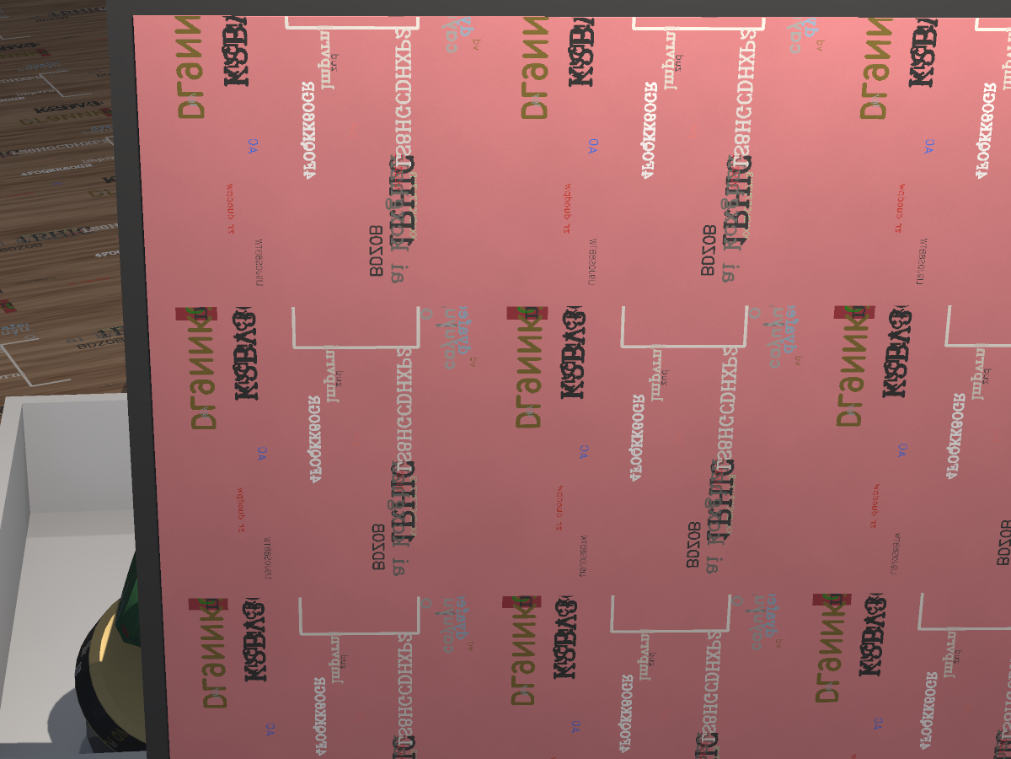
(1) Say the depth of the surface at (104, 371). In m, please. Number only.
Solution: 1.65
(2) What is the Euclidean distance between the surface at (61, 631) and the surface at (924, 130)? In m, please. Number only.
Solution: 0.65
(3) How far does the surface at (61, 631) lie from the point of view of this shot? In m, please. Number only.
Solution: 1.32
(4) How far from the camera would you say the surface at (311, 381) is? In m, please. Number only.
Solution: 0.88
